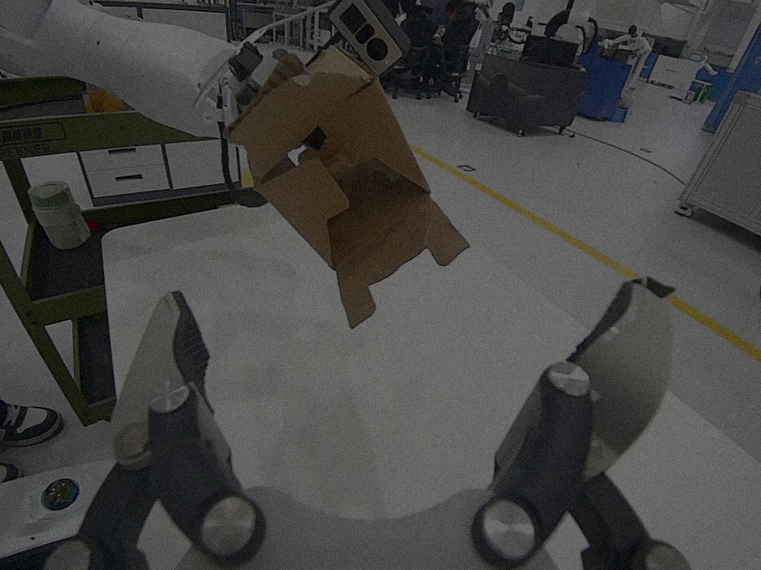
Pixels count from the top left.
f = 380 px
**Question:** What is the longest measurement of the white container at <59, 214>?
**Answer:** 14.8 centimeters

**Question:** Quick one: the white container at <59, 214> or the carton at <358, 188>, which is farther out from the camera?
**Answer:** the white container

